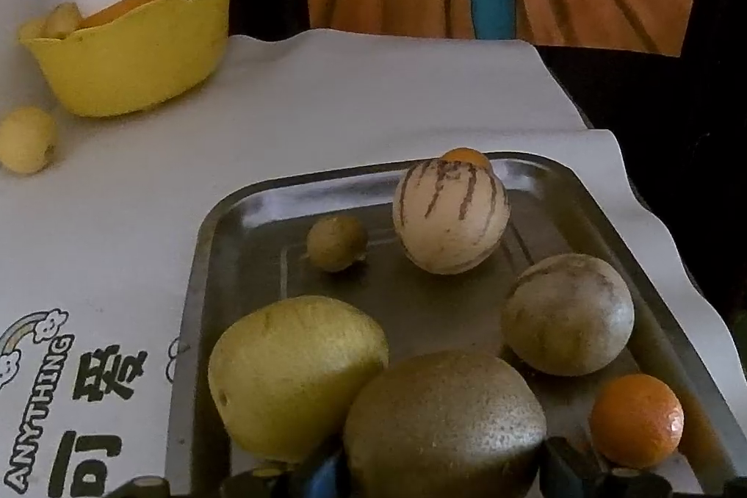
1. How far is the striped cream melon at (450, 215) from the white cloth at (95, 219)? Roughly is fine.
Around 0.23 metres.
2. How far is the round mottled fruit at (566, 314) from the small lemon at (26, 138)? Roughly is fine.
Around 0.40 metres.
3. How far is the yellow bowl at (125, 55) from the small olive-brown fruit at (336, 242)? Roughly is fine.
Around 0.26 metres.
4. How far is the metal tray at (206, 278) from the large brown-green fruit at (444, 444)? Roughly is fine.
Around 0.16 metres.
